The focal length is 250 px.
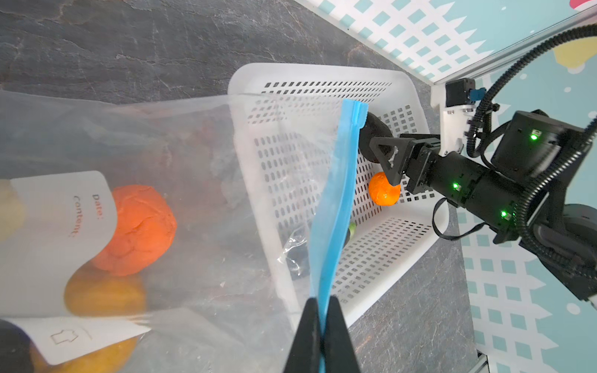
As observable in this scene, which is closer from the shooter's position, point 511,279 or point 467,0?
point 467,0

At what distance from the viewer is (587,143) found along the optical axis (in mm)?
193

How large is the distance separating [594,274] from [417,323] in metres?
0.347

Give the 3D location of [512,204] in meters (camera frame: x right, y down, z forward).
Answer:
(0.236, 0.019, 0.257)

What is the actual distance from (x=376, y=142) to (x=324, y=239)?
322 mm

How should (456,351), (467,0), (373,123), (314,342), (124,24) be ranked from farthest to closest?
(456,351), (467,0), (373,123), (124,24), (314,342)

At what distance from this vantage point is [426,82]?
2.461 ft

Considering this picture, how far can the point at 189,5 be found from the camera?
12.59 inches

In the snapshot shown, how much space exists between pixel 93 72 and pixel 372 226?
418 millimetres

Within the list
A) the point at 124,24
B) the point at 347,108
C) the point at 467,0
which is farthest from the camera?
the point at 467,0

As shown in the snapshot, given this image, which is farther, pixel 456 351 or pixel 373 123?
pixel 456 351

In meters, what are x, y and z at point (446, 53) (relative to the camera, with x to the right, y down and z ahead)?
(0.402, -0.337, 0.622)

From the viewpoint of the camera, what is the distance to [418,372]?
0.478 m

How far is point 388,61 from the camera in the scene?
1.878 ft

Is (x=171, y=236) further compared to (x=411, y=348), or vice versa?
(x=411, y=348)

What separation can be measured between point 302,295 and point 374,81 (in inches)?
11.75

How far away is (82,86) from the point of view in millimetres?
254

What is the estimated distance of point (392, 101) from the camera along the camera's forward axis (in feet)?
1.441

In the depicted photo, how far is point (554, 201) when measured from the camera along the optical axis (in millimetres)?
224

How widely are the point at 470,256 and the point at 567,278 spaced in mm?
512

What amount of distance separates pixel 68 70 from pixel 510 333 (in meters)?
0.939

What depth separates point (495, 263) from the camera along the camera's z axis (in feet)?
2.059

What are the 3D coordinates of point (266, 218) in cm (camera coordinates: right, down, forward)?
(-2.7, 2.6, 22.7)
